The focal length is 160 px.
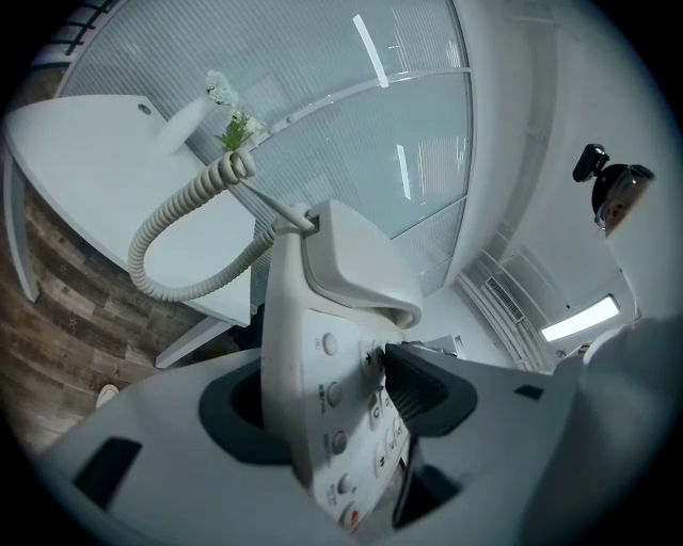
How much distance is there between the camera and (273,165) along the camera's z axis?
2.052 ft

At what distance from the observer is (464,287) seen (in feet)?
9.045

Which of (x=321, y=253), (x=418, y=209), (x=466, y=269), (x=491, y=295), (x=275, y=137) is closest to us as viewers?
(x=321, y=253)

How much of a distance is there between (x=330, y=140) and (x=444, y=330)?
3.299m

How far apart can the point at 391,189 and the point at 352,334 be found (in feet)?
3.579

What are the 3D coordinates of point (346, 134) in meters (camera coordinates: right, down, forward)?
(0.019, -0.653, 0.632)

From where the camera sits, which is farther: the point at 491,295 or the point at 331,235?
the point at 491,295

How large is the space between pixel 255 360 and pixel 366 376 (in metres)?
0.056

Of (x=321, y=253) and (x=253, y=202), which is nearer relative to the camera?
(x=321, y=253)

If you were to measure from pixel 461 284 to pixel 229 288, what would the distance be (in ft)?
12.138

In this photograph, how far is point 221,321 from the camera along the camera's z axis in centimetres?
31.3

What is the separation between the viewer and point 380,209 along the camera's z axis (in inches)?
41.36

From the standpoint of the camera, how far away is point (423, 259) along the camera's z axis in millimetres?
1810

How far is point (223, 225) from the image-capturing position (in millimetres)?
466

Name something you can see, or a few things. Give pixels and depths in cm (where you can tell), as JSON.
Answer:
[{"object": "coiled cord", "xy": [158, 220]}, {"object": "telephone", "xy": [319, 342], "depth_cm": 5.8}]

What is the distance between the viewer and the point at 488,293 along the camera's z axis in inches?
92.02

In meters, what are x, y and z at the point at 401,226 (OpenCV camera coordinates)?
(0.490, -0.371, 1.257)

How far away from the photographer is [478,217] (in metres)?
1.602
